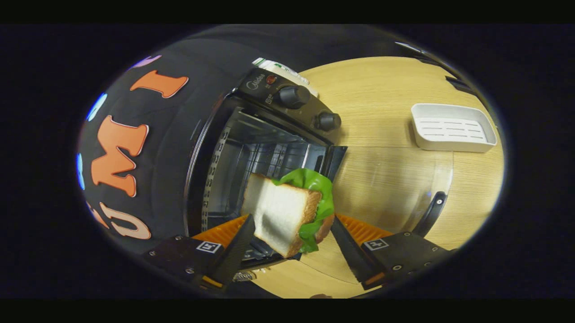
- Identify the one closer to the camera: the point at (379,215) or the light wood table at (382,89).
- the point at (379,215)
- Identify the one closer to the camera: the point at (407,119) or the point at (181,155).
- the point at (407,119)
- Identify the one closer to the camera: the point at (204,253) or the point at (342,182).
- the point at (204,253)
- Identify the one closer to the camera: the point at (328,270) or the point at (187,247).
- the point at (187,247)
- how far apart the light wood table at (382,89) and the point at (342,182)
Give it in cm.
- roughly 21.9 centimeters
